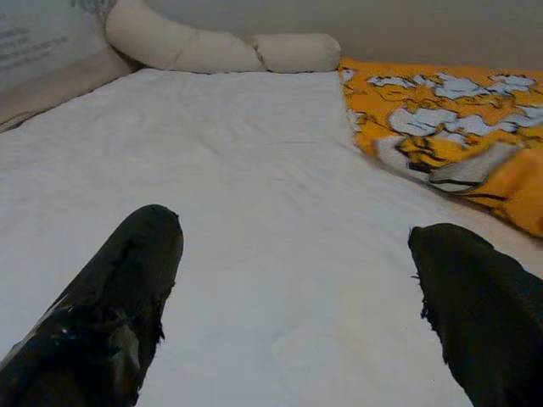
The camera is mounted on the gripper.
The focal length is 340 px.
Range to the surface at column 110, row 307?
About 2.4 inches.
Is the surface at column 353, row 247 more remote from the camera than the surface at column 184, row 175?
No.
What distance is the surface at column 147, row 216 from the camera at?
About 3.6 inches.
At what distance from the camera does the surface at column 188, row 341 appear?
About 12.2 inches.
